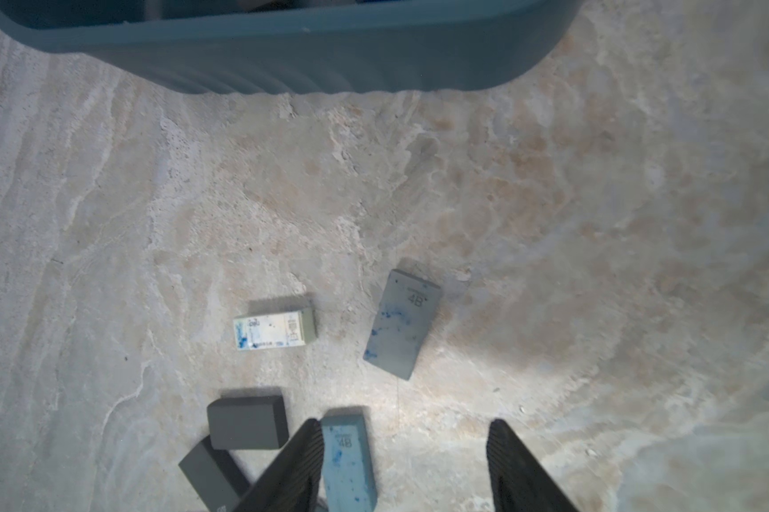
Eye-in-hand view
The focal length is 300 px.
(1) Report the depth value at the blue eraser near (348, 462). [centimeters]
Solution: About 15.1 centimeters from the camera.
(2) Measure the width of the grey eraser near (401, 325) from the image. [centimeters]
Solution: Looks like 2.6 centimeters.
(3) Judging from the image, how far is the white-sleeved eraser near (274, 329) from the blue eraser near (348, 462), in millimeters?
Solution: 73 millimeters or so.
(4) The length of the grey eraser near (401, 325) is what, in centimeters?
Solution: It's 4.5 centimeters long.
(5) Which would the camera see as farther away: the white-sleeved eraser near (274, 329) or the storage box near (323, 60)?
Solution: Probably the white-sleeved eraser.
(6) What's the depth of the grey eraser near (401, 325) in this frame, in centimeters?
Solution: It's roughly 14.1 centimeters from the lens.
